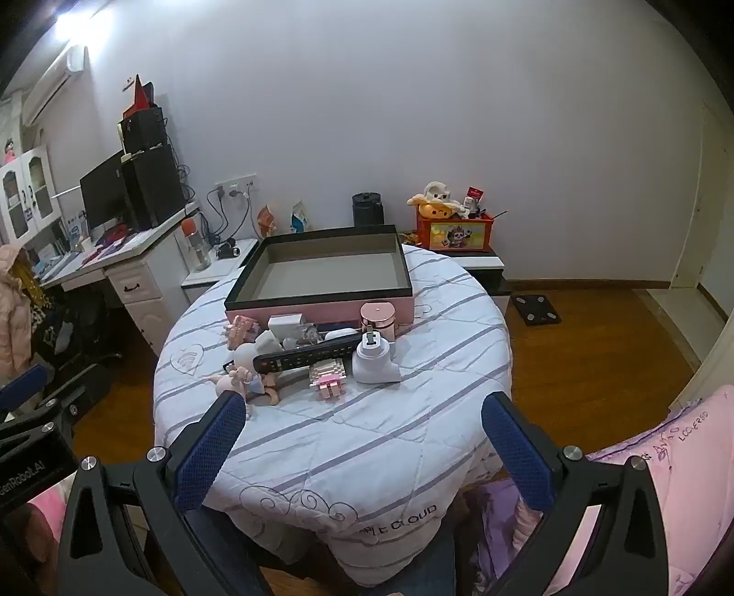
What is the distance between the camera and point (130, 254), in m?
0.851 m
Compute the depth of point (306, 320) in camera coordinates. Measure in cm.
40.2 cm
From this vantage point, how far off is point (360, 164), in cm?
118.1 cm
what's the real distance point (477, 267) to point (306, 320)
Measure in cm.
91.5 cm
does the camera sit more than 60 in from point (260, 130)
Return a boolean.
false
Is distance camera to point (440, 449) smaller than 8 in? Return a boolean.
false
